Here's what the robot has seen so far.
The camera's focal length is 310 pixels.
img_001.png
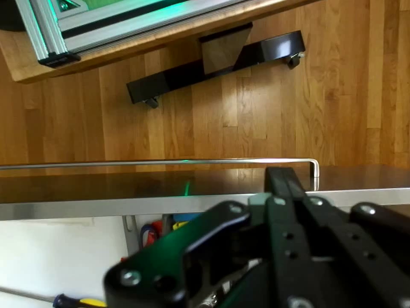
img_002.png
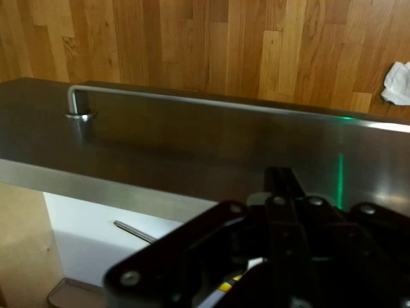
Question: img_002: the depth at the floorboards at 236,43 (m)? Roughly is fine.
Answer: 0.97 meters, roughly.

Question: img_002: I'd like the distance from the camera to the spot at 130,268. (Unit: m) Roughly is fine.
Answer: About 0.09 meters.

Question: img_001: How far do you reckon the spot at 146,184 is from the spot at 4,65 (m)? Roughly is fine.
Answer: ~1.07 meters

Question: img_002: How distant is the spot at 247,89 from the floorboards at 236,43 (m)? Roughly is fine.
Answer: I get 0.15 meters.

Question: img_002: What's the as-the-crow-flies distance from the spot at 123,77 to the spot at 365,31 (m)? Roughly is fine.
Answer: It's about 0.79 meters.

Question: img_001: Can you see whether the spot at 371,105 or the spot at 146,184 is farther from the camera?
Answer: The spot at 371,105 is more distant.

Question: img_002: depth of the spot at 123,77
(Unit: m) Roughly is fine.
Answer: I'd say 1.14 meters.

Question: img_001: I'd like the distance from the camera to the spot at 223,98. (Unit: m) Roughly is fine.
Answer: It's roughly 1.20 meters from the lens.

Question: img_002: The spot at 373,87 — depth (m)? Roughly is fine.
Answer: Close to 0.89 meters.

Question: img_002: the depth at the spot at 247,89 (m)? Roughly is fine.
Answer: It's about 1.01 meters away.

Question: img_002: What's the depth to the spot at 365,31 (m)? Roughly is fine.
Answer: It's 0.85 meters away.

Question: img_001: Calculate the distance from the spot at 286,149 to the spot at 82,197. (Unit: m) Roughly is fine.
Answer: 0.96 meters or so.

